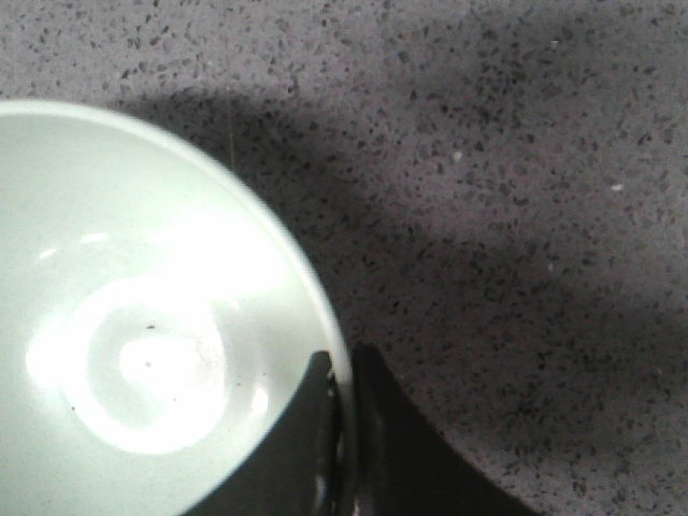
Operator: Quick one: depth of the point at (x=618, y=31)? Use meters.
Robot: 0.149 m
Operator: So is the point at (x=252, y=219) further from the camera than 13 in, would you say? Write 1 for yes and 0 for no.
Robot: 0
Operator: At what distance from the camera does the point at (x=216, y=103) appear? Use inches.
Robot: 6.3 in
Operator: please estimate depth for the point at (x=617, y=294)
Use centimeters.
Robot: 15.1 cm
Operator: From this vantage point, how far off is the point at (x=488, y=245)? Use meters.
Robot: 0.154 m
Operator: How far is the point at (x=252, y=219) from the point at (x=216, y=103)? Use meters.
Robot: 0.049 m
